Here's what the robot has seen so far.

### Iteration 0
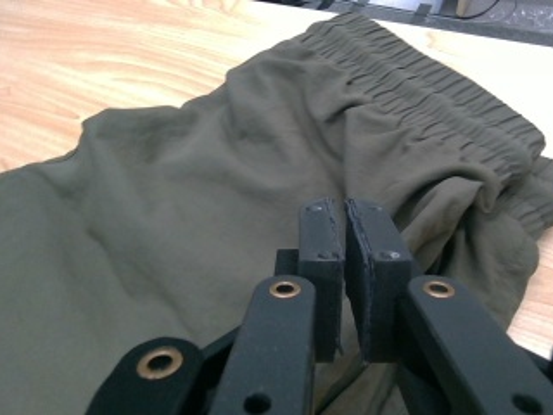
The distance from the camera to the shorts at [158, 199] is 23.5 cm.

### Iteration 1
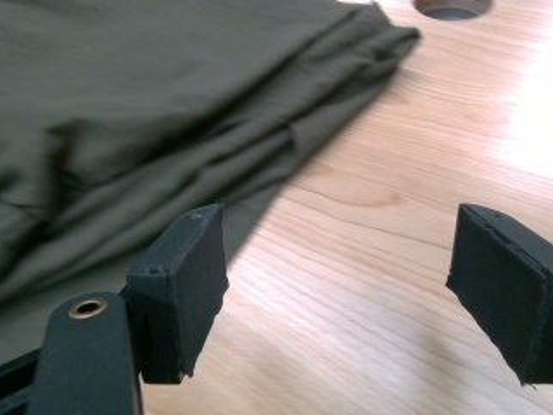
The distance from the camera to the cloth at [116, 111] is 15.9 cm.
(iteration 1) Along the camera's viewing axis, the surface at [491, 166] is 15.5 cm out.
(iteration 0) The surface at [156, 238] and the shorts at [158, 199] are 2.9 cm apart.
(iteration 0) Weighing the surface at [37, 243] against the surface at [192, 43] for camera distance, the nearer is the surface at [37, 243].
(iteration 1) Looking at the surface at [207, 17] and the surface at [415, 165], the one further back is the surface at [207, 17].
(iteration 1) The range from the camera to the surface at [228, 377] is 12.5 cm.
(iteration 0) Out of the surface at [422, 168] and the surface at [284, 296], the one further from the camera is the surface at [422, 168].
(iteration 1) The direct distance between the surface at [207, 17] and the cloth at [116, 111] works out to 11.7 cm.
